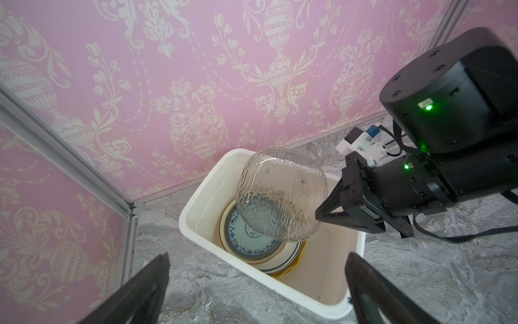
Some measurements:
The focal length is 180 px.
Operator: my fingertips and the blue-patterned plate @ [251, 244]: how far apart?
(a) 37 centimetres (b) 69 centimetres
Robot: a
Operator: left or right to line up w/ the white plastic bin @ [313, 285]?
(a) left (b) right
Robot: b
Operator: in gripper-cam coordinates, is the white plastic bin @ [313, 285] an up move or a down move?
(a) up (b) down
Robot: b
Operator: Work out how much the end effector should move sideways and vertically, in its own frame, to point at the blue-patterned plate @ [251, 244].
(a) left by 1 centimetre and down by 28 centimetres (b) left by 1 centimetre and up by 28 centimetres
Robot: a
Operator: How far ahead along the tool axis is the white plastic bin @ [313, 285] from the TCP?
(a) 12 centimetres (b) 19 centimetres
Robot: b
